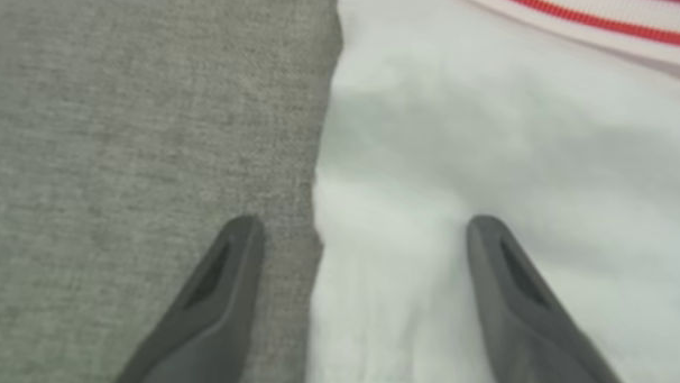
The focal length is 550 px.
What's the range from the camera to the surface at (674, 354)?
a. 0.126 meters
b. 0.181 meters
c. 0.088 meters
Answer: c
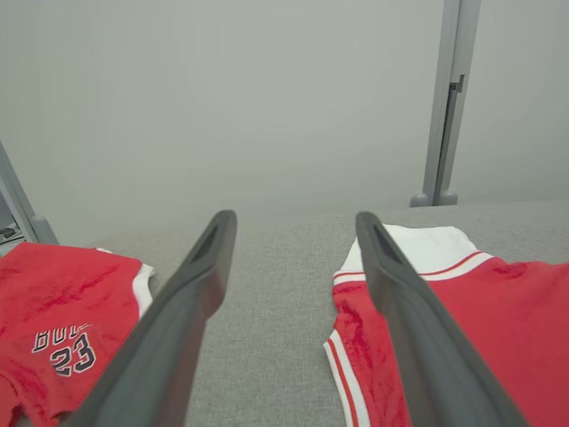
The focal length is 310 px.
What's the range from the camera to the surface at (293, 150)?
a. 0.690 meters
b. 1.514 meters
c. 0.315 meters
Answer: a
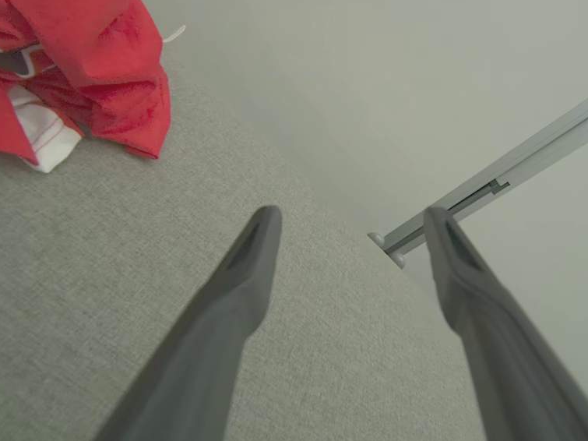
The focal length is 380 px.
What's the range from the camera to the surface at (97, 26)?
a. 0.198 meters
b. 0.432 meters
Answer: a
